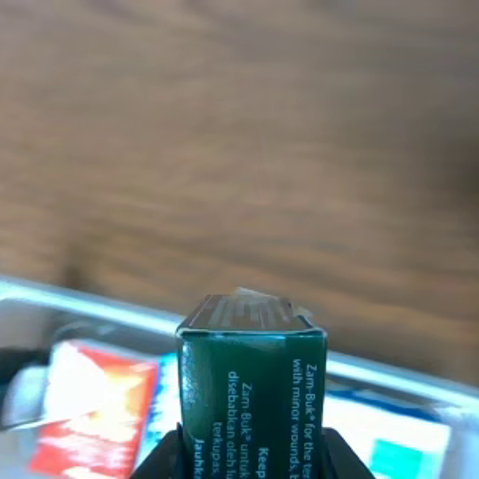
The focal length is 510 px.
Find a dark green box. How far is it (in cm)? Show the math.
Pixel: (274, 419)
Edges: (183, 430), (319, 430)
Apparent span = 319 − 183 = 136 px
Actual span ≈ 2.0 cm
Distance = focal length × actual span / apparent span = 510 × 2.0 / 136 = 7.5 cm
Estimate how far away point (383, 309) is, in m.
0.344
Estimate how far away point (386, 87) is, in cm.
37.3
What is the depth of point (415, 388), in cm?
33.2
